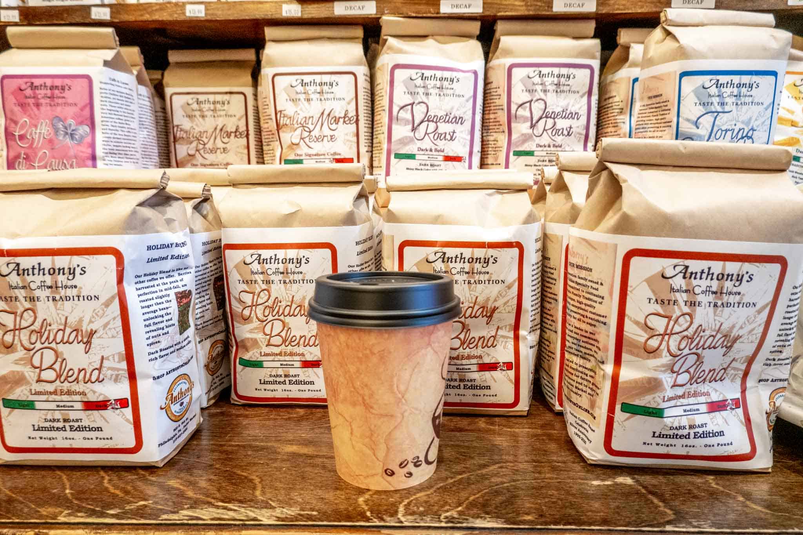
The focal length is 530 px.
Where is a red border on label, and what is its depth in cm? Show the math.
Pixel: (747, 367)
Opposite edges: (649, 457), (717, 253)
Size in the image = √((717 − 649)² + (457 − 253)²) = 215 px
Actual size ≈ 13.6 cm
Depth = focal length × actual size / size in the image = 530 × 13.6 / 215 = 33.5 cm
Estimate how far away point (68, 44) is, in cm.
49.9
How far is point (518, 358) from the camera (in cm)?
41.8
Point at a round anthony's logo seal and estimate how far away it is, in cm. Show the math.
Pixel: (178, 398)
Opposite edges: (172, 419), (186, 374)
Size in the image = √((186 − 172)² + (419 − 374)²) = 47 px
Actual size ≈ 3.4 cm
Depth = focal length × actual size / size in the image = 530 × 3.4 / 47 = 38.3 cm
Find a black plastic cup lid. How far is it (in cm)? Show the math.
Pixel: (384, 300)
Opposite edges: (310, 300), (459, 298)
Size in the image = √((459 − 310)² + (300 − 298)²) = 149 px
Actual size ≈ 8.7 cm
Depth = focal length × actual size / size in the image = 530 × 8.7 / 149 = 30.9 cm
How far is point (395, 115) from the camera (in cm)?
50.7
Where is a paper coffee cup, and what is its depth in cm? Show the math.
Pixel: (386, 371)
Opposite edges: (384, 272), (386, 488)
Size in the image = √((386 − 384)² + (488 − 272)²) = 216 px
Actual size ≈ 13.2 cm
Depth = focal length × actual size / size in the image = 530 × 13.2 / 216 = 32.4 cm
